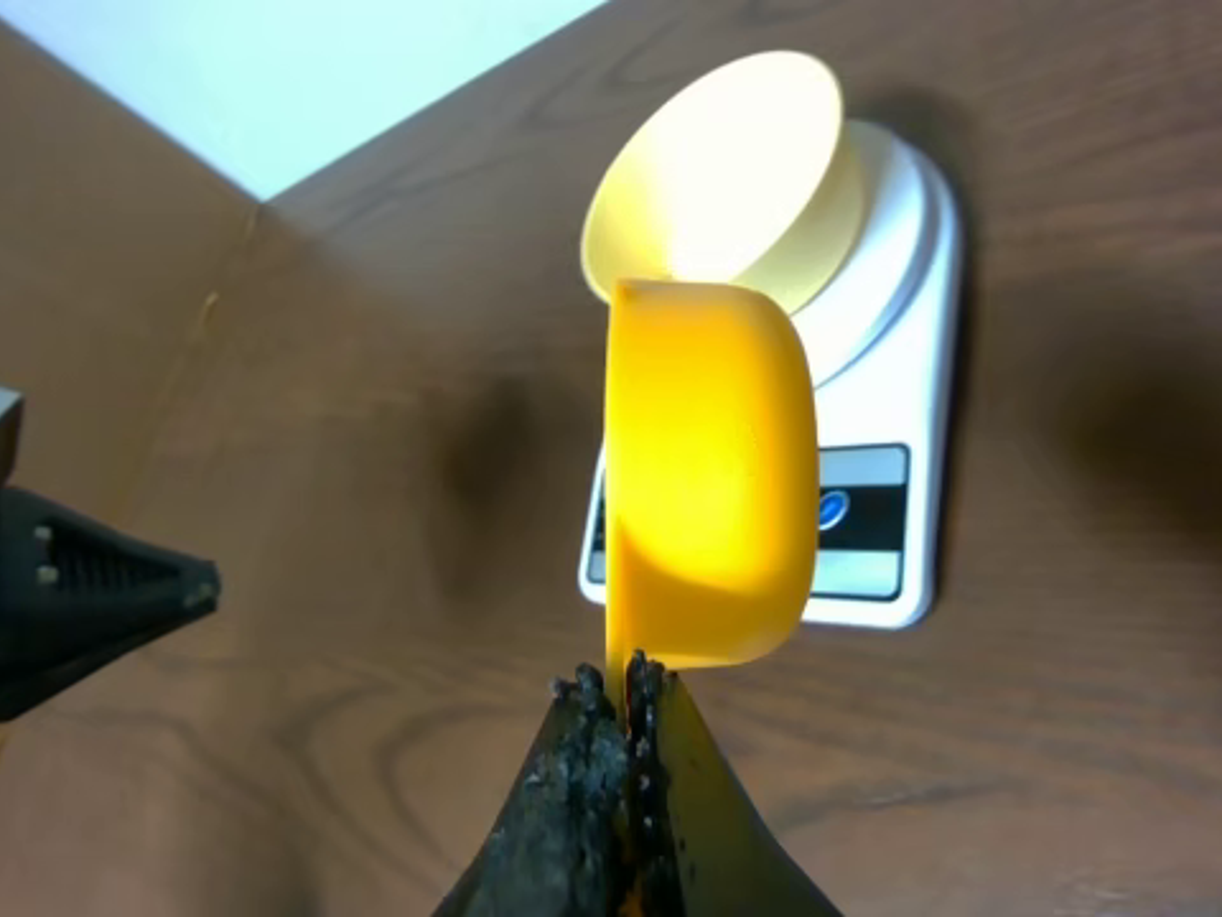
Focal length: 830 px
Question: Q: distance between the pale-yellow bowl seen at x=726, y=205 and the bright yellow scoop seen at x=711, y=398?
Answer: 0.274 m.

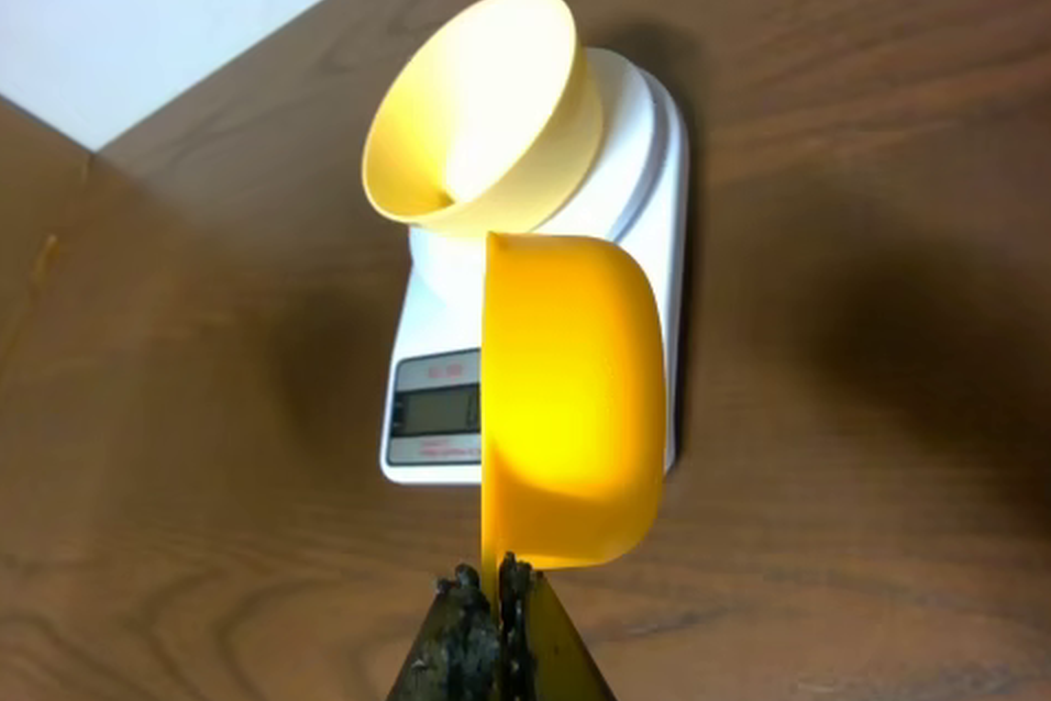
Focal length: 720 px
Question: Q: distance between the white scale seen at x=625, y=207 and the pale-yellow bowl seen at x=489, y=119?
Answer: 0.098 m.

